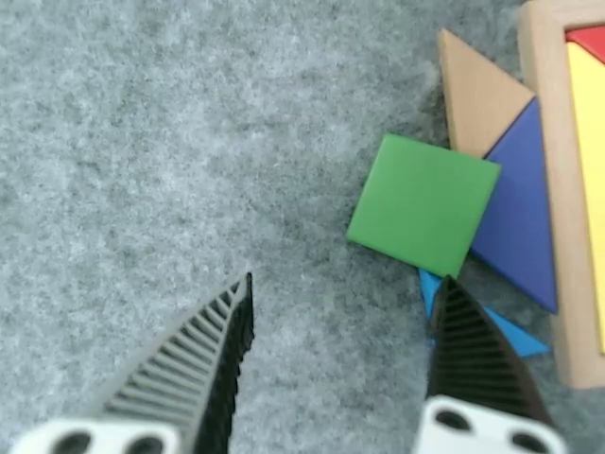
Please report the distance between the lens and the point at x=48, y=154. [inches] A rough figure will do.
Its depth is about 6 in.
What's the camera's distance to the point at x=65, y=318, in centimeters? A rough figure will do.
Roughly 15 cm.
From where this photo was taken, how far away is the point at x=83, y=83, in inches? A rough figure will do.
It's 6 in away.
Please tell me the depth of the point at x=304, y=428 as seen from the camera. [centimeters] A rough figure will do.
That's 15 cm.
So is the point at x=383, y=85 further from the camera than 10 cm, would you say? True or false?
true
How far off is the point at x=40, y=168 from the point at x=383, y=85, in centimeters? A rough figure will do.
About 12 cm.
